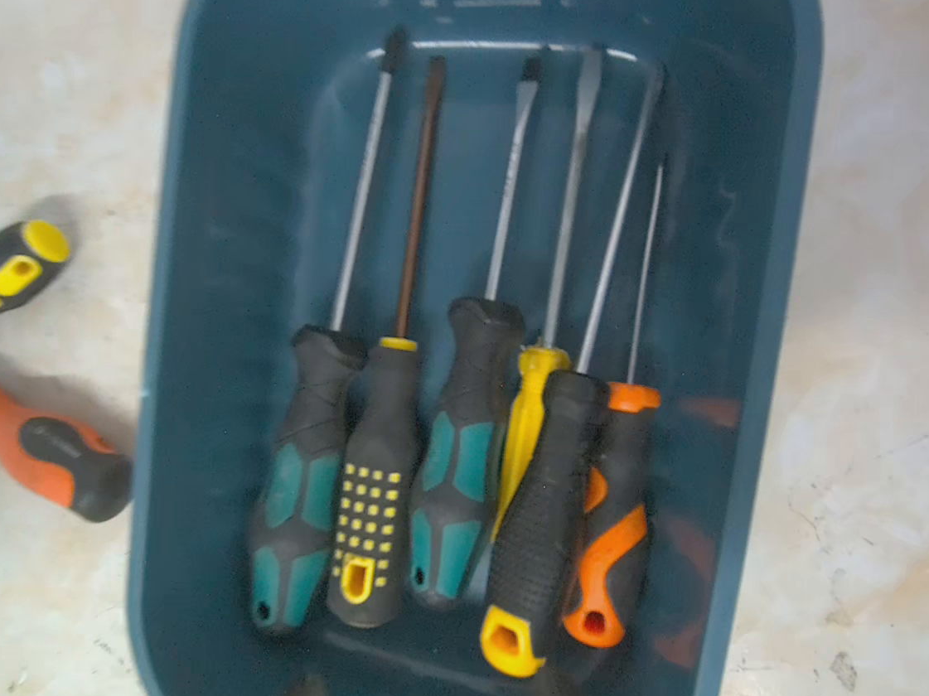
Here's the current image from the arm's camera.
**Question:** If you read the photo like a line of English text, does the slim orange-and-black screwdriver seen at (58, 457) come before or after the middle?
**Answer:** before

**Question:** The arm must reach the slim orange-and-black screwdriver seen at (58, 457), starting from the yellow-dotted black screwdriver seen at (384, 444); which direction across the image is that, left or right?
**Answer:** left

